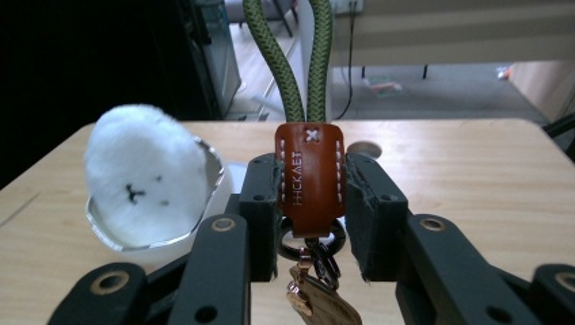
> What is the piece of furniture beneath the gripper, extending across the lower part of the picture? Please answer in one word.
Table
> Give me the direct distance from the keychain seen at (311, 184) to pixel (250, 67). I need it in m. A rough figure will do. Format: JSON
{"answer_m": 2.61}
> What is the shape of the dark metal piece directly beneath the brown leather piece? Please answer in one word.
Ring
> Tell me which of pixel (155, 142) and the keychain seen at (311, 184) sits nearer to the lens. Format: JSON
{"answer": "keychain seen at (311, 184)"}
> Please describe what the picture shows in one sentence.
A black robotic gripper holds a keychain with a brown leather piece and a green cord above a light wooden table, on which a fluffy white object with a small stitched face rests in a container to the left.
